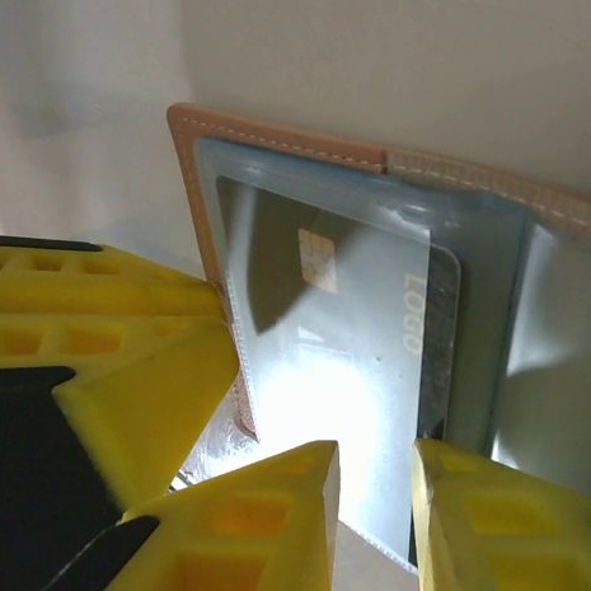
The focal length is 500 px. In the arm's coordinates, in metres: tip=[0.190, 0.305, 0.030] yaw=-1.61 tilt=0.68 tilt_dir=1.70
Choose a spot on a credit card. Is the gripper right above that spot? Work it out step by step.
Credit card: pixel (336, 350)
Going straight down, the gripper lands at: (409, 430)
Error right in the picture ≈ -0.019 m
Error up in the picture ≈ 0.011 m
Picture right, in the arm's axes = (cos(yaw), sin(yaw)) = (cos(-1.61), sin(-1.61)) = (-0.039, -0.999)
Picture up, in the arm's axes = (-sin(yaw), cos(yaw)) = (0.999, -0.039)
Move = error right × picture right + error up × picture up = -0.019 × (-0.039, -0.999) + 0.011 × (0.999, -0.039) = (0.012, 0.019) m
New position = tip + move = (0.190, 0.305) + (0.012, 0.019) = (0.202, 0.324) m
Distance to move = √(0.012² + 0.019²) = 0.022 m
Lined up (within 0.02 m)? 0.022 ≥ 0.02, so no
